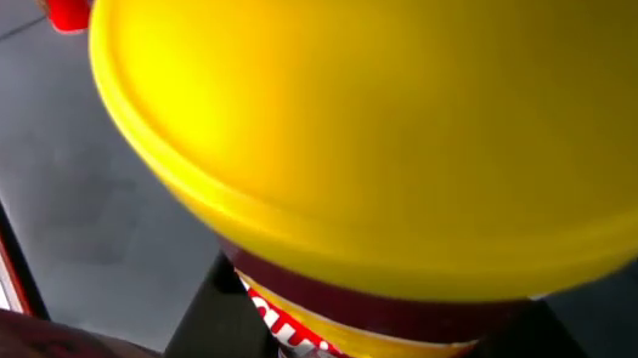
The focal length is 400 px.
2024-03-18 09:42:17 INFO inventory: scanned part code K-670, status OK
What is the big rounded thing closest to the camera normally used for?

Closing a container

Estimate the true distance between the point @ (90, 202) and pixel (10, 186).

~7.1 centimeters

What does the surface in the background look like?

It is a plain grey surface with a dark line across one corner.

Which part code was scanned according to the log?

K-670

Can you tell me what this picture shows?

A close-up of a container with a big yellow lid and a dark maroon body with a red and yellow label, with dark gripper parts below and a bit of something red in the top left corner.

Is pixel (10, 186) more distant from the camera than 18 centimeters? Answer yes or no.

Yes

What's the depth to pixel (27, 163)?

~31.3 centimeters

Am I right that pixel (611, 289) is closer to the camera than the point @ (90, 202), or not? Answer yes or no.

Yes

